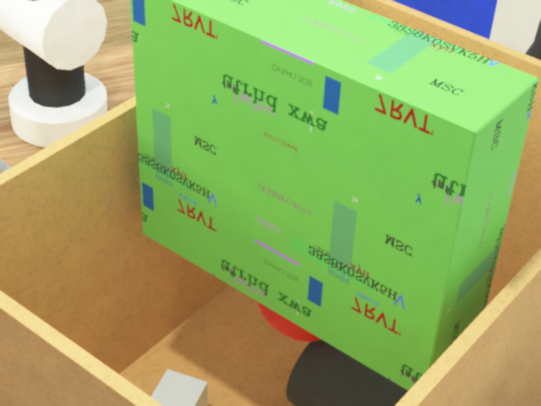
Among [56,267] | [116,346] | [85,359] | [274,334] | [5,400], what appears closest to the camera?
[85,359]

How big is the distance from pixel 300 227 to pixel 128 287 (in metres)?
0.192

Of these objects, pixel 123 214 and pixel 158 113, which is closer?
pixel 158 113

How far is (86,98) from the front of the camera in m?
0.947

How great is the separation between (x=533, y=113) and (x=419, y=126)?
259 mm

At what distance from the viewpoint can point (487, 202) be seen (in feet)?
1.622

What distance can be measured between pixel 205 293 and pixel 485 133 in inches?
14.86

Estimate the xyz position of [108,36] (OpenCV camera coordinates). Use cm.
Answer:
(-41.7, -42.8, 264.8)

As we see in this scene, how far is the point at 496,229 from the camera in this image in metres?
0.525

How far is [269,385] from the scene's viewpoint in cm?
73.5

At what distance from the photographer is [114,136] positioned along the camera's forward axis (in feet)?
2.011

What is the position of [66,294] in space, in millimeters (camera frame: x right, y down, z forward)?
(-128, 57, 644)

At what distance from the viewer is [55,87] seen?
0.920m

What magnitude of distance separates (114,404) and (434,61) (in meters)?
0.217

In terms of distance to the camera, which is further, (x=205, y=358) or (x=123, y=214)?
(x=205, y=358)

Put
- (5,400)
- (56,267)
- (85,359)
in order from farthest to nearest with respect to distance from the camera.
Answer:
(56,267) > (5,400) > (85,359)

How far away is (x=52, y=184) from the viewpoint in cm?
58.7

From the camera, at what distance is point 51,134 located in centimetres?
93.0

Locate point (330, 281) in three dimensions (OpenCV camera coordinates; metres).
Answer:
(0.032, 0.042, 0.553)

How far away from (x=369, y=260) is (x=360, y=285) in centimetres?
2.0

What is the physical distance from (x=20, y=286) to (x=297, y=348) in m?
0.238

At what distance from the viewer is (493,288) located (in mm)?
795
